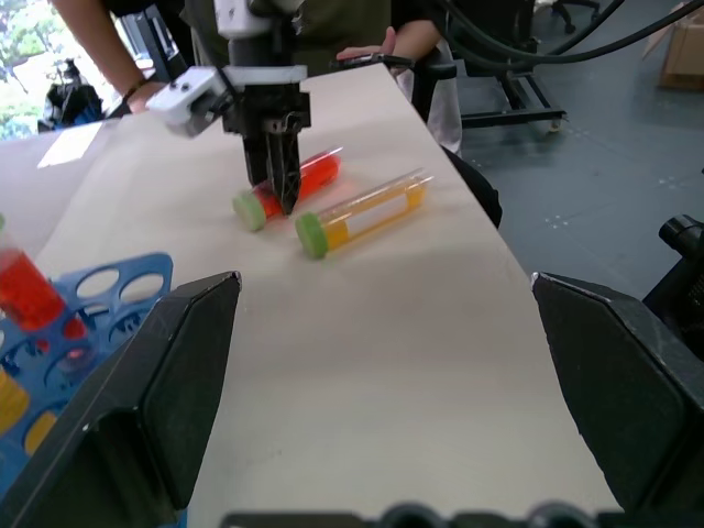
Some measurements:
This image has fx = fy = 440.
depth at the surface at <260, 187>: 371mm
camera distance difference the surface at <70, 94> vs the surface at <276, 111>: 849mm
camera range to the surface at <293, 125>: 321mm
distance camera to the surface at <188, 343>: 71mm
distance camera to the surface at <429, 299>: 289mm
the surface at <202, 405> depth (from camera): 76mm
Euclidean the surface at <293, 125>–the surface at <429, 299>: 161mm
